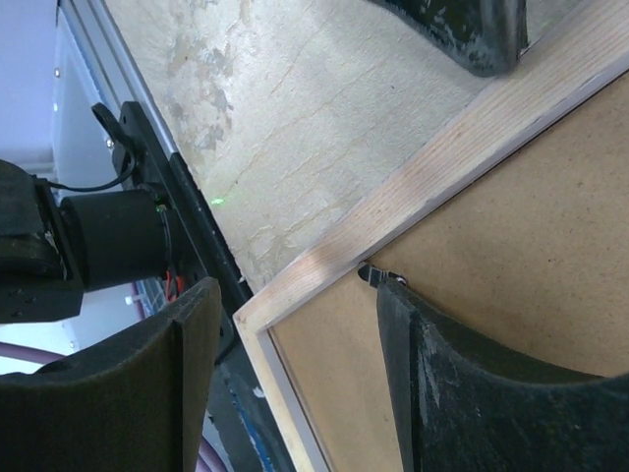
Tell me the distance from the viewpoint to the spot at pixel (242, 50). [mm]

215

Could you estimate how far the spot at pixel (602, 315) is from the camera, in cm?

11

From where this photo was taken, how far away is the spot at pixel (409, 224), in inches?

5

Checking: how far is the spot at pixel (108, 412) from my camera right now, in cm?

6

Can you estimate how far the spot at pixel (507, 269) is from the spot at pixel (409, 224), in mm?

32

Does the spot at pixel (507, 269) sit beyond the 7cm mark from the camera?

Yes

